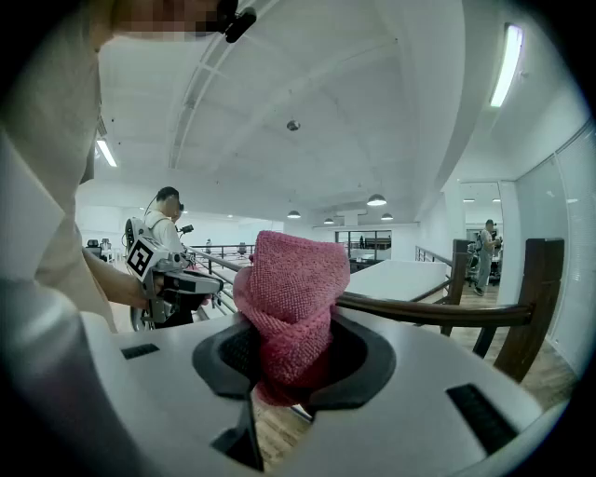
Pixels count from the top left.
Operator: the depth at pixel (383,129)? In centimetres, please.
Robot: About 258.4 cm.
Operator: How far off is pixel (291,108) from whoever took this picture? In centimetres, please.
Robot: About 235.4 cm.
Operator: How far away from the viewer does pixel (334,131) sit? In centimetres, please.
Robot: About 294.8 cm.
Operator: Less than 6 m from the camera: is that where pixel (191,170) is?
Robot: Yes.
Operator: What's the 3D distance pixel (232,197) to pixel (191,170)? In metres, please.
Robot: About 1.779 m.
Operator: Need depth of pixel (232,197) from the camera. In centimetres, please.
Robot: About 509.1 cm.
